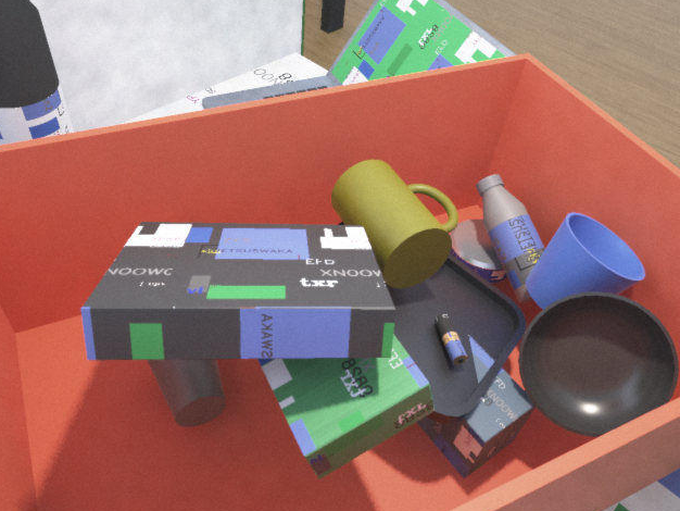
distance from the mug at 395,221 to the box at 240,295:
0.19 meters.
depth at the bowl at 596,362:
0.52 meters.
depth offset point 477,107 relative to the battery at 451,339:
0.15 meters.
the box at 240,295 camera distance:
0.36 meters.
point 34,175 distance from lens:
0.49 meters.
